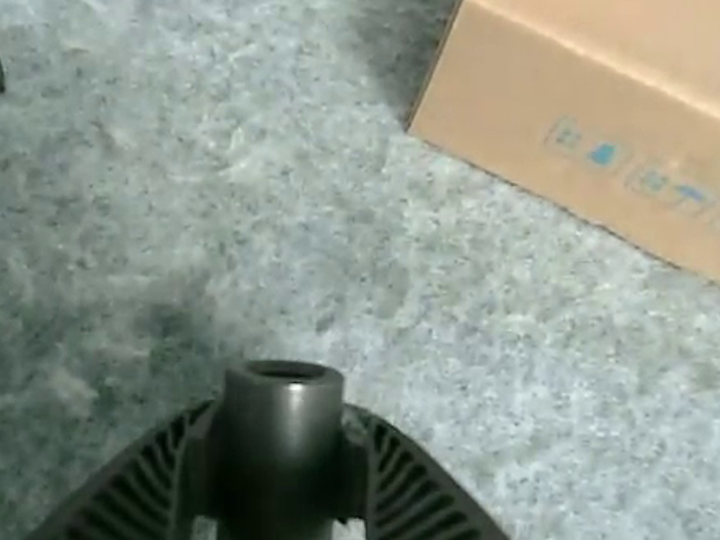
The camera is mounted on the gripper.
Which would the camera see as farther away: the spot at pixel (608, 5) or the spot at pixel (554, 82)?
Options: the spot at pixel (554, 82) | the spot at pixel (608, 5)
the spot at pixel (608, 5)
What's the z-distance of the spot at pixel (247, 88) from the camera?
Options: 0.131 m | 0.085 m | 0.201 m
0.201 m
how far is the spot at pixel (608, 5) from the spot at pixel (247, 88) in real life
Options: 0.031 m | 0.062 m | 0.122 m
0.122 m
How far does the camera sit from the spot at pixel (155, 234)?
Options: 0.368 m | 0.255 m | 0.177 m
0.177 m
Let me know the depth of the spot at pixel (663, 271).
Options: 0.102 m | 0.202 m
0.202 m
the depth at the spot at pixel (196, 106)?
Options: 0.061 m | 0.195 m | 0.034 m | 0.109 m
0.195 m
